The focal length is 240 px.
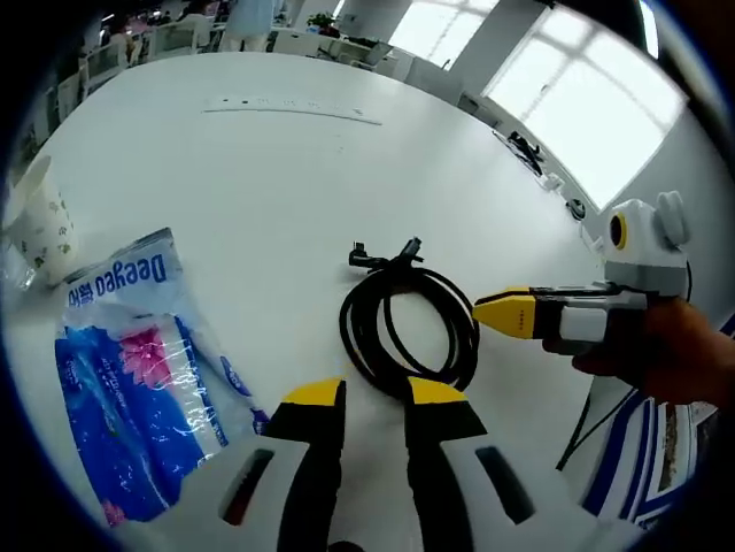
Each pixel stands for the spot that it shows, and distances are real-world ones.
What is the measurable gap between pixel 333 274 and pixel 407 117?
46.0cm

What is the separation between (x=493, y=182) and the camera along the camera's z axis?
45.3cm

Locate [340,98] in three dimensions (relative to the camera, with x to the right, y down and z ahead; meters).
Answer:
(-0.066, -0.338, 0.376)

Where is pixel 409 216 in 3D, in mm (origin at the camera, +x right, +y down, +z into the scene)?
(36, -58, 242)

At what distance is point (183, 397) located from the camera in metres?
0.077

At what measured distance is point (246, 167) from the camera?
0.187 metres

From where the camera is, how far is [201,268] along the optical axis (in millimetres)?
127

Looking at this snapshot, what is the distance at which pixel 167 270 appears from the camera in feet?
0.332

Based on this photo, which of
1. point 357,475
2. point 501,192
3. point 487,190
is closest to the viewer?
point 357,475

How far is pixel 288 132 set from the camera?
9.57 inches

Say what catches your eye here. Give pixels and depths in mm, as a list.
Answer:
- white table (287, 173): 204 mm

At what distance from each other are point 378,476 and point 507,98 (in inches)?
115.61

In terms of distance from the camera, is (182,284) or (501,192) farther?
(501,192)

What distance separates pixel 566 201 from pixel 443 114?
3.856 feet

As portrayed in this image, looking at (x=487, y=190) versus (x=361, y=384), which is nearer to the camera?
(x=361, y=384)

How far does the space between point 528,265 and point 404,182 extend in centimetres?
22.6

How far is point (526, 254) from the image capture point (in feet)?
1.095

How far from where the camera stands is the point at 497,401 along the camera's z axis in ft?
0.546
